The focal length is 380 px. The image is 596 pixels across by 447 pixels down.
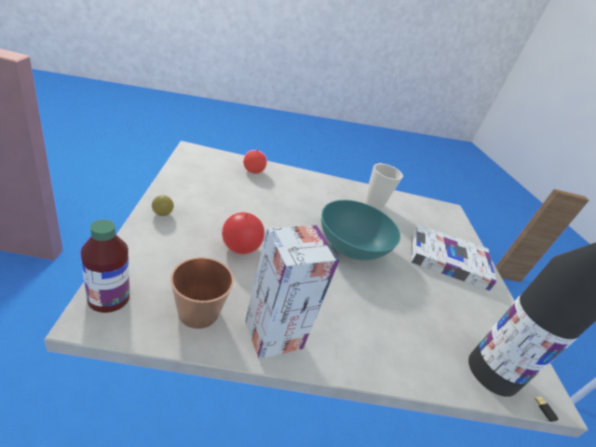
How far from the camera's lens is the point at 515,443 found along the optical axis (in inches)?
62.51

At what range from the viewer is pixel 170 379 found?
1457 mm

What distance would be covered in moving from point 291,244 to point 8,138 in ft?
4.779

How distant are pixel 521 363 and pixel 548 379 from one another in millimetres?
157

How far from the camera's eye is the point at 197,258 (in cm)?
58.6

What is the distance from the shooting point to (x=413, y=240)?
905 mm

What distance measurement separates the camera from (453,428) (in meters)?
1.574

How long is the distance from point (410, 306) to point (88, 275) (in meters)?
0.552

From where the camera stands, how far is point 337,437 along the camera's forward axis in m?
1.434

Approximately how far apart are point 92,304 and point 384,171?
2.372 feet

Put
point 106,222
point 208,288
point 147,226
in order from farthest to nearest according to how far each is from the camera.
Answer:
1. point 147,226
2. point 208,288
3. point 106,222

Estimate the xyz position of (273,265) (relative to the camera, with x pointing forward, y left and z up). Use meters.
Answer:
(0.484, 0.032, -0.054)

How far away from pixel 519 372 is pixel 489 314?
0.201m

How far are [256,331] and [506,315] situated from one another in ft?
1.270

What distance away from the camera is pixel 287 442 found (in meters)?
1.375

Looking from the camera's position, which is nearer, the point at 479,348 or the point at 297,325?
the point at 297,325

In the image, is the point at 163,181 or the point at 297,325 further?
the point at 163,181

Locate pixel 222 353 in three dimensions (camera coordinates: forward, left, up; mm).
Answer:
(553, 111, -191)

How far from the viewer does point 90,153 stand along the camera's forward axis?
254.4cm

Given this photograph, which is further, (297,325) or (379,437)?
(379,437)

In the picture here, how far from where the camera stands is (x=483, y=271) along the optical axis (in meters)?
0.828

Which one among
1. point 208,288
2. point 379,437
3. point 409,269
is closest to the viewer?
point 208,288

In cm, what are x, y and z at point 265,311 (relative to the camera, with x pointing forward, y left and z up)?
(51.8, 4.4, -12.1)
